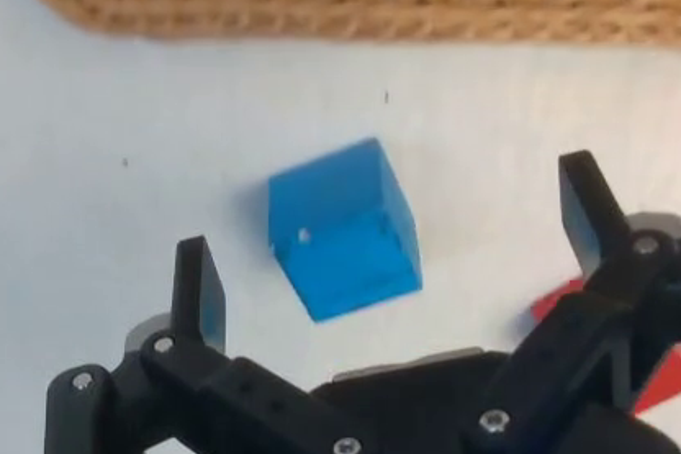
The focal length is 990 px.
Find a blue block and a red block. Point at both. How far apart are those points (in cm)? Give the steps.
Blue block: pixel (342, 230), depth ≈ 39.3 cm
Red block: pixel (676, 374), depth ≈ 44.2 cm
Gap across the image ≈ 16.2 cm
Depth gap = 44.2 − 39.3 = 4.9 cm
Total distance = √(gap across the image² + depth gap²) = √(16.2² + 4.9²) = 16.9 cm
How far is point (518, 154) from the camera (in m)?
0.423
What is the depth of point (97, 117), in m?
0.416
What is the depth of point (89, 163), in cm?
43.3
